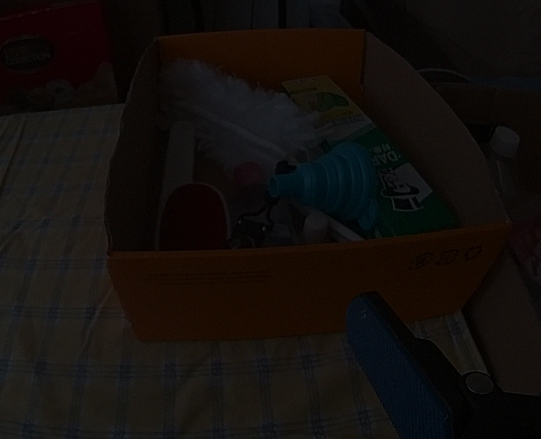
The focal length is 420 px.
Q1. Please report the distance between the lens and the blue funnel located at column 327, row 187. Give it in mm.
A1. 304

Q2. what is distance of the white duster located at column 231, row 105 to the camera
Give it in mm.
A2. 369

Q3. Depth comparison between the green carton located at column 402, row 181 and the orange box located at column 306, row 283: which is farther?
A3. green carton

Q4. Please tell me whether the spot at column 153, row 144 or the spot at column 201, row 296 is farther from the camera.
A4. spot at column 153, row 144

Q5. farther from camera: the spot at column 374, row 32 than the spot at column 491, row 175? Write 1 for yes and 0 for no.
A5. 1

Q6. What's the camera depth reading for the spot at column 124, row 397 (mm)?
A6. 237

